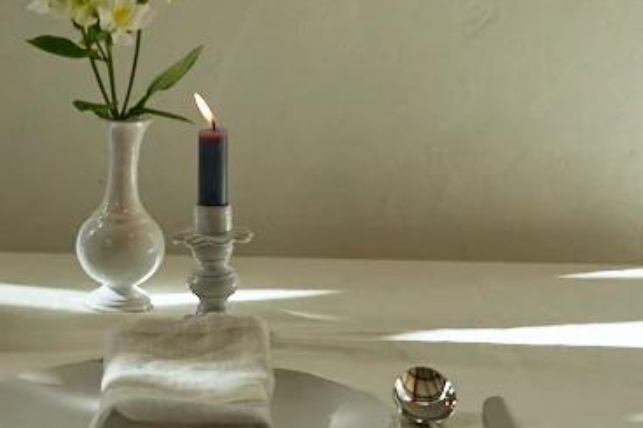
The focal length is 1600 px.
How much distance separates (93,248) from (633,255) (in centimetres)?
75

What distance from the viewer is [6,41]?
1.95 m

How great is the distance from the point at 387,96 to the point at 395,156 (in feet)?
0.25

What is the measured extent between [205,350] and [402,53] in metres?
0.76

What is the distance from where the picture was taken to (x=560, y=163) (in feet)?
6.59

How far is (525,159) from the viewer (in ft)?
6.58

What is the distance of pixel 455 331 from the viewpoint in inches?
62.2

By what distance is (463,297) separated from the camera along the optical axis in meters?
1.71

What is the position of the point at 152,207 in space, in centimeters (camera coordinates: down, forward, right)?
(-1, 200, -21)

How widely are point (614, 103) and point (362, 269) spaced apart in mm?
408

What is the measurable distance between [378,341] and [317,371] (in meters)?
0.11

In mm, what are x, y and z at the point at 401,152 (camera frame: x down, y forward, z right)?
(-76, 2000, 99)

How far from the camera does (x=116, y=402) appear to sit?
3.87ft

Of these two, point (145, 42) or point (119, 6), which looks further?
point (145, 42)

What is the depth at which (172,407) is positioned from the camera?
1177 mm

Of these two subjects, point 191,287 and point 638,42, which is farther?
point 638,42

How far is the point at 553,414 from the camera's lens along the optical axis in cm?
133

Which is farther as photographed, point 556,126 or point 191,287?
point 556,126

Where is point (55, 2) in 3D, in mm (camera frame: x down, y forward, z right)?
(-207, 1557, -262)

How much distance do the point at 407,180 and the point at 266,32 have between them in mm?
256

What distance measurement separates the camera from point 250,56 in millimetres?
1966
